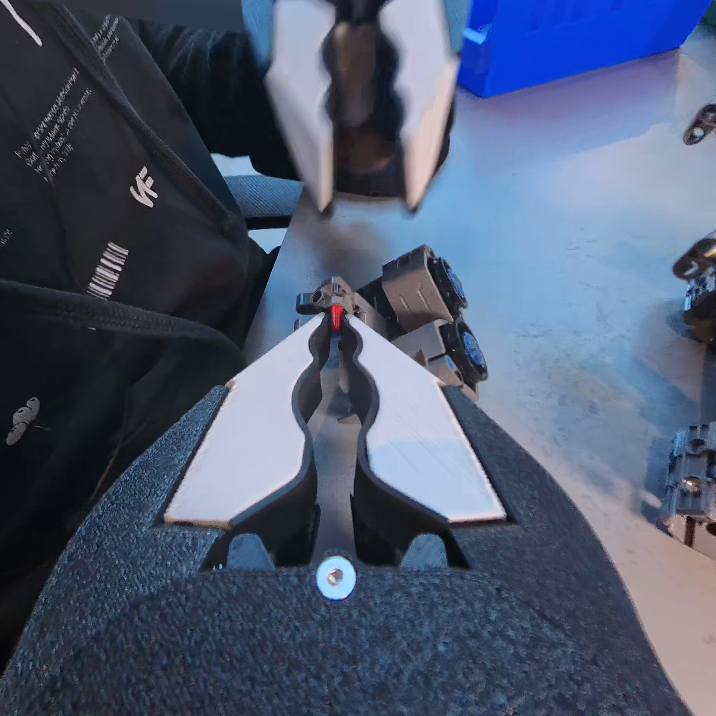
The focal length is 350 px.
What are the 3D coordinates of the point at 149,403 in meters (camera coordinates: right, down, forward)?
(-0.099, 0.021, 0.161)

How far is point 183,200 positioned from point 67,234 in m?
0.076

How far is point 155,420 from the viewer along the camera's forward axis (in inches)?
6.36

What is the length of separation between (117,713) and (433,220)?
289 millimetres

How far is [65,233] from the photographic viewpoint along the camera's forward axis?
0.146 metres

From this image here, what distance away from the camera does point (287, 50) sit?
13.6 centimetres

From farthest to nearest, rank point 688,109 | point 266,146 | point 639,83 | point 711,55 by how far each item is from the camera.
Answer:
point 711,55
point 639,83
point 688,109
point 266,146

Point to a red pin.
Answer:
(335, 315)

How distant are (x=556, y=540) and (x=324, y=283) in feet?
0.400

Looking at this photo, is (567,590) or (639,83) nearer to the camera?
(567,590)

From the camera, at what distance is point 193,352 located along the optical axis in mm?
176

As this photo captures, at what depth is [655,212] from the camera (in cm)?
26.5

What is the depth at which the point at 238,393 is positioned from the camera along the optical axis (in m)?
0.091

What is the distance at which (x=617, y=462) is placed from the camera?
17.0cm

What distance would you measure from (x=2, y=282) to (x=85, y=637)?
0.403ft

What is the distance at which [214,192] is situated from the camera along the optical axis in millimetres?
236

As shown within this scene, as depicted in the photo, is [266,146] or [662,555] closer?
[662,555]

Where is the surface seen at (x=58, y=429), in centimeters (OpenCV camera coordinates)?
(-12.5, 2.9, 13.9)
